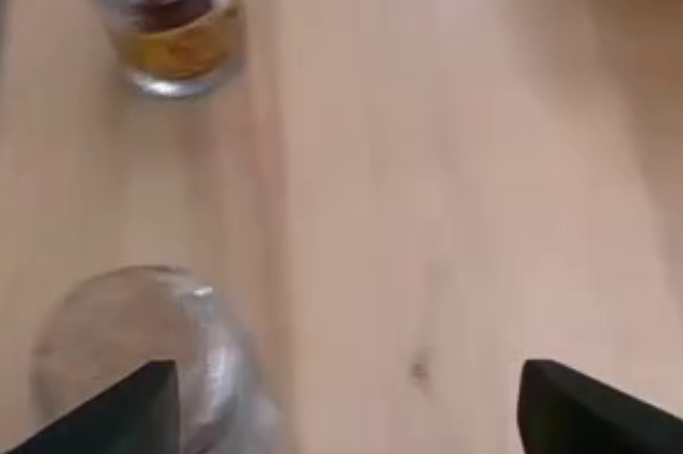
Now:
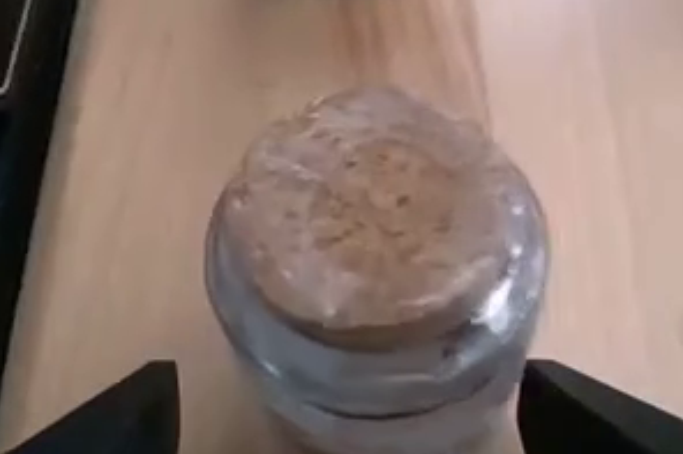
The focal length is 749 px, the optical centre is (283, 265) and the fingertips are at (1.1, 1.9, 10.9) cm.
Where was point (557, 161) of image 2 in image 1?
[330, 232]
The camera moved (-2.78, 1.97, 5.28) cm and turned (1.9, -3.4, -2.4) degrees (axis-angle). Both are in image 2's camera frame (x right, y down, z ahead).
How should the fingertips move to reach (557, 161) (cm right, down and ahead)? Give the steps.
Same point in image 1: (330, 232)
Lens distortion: small
Corrected for the turn = (330, 232) rotated by (-1.9, 3.4, 2.4) degrees = (376, 260)
Disparity in x = 376 - 557 = -181 px
Pixels from centre = 376 - 283 = 93 px
Depth = (focal length * move right - pixels from centre * move ahead) / disparity = (749 * (-2.78) - 93 * 5.28) / (-181) = (-2082.22 - 491.04) / (-181) = -2573.26 / (-181) = 14.2 cm
Right of the camera = (x - centre x) * depth / focal length = (557 - 283) * 14.2 / 749 = 5.2 cm
Down from the camera = (y - centre y) * depth / focal length = (161 - 265) * 14.2 / 749 = -2.0 cm
From the fingertips = (right, down, depth) - fingertips = (5.2, -2.0, 14.2) - (1.1, 1.9, 10.9) = (4.1, -3.9, 3.3) cm
Would the fingertips close on that exact spot? no
